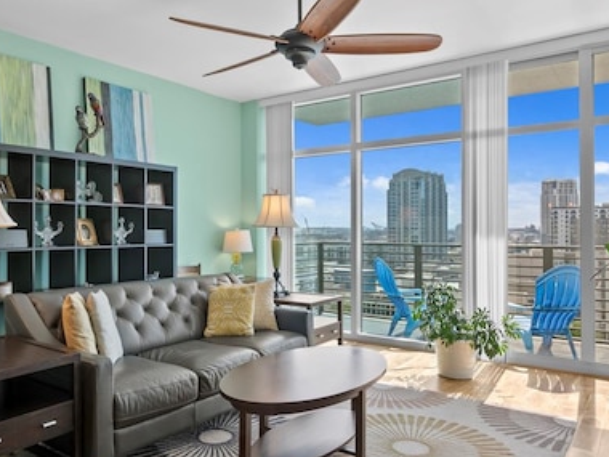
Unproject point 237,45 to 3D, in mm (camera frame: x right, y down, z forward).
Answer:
(-566, -1539, 4300)

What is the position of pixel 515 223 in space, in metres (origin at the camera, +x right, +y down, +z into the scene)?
(1.87, -0.04, 4.79)

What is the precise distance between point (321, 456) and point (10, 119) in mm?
3296

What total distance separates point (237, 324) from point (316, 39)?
2.01 m

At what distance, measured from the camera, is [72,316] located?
8.94ft

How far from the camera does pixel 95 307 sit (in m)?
2.89

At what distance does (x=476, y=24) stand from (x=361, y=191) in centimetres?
211

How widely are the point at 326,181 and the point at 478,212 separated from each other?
1.75 m

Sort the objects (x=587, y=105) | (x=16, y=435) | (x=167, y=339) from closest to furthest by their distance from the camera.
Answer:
(x=16, y=435)
(x=167, y=339)
(x=587, y=105)

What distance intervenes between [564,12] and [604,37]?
632 mm

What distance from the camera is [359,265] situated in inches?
222

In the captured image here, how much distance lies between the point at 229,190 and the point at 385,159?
1.84 m

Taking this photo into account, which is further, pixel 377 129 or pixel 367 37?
pixel 377 129

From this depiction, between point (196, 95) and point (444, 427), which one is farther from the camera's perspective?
point (196, 95)

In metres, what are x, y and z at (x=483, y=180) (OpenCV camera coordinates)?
(1.61, -0.44, 4.83)

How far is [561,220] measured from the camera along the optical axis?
4.59m

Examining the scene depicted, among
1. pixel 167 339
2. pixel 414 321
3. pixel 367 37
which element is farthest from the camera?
pixel 414 321

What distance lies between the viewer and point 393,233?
5.48 metres

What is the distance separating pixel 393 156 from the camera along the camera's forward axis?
548cm

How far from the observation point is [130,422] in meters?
2.48

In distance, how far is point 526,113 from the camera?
15.6ft

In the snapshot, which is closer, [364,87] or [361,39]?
[361,39]

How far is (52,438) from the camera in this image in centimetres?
226
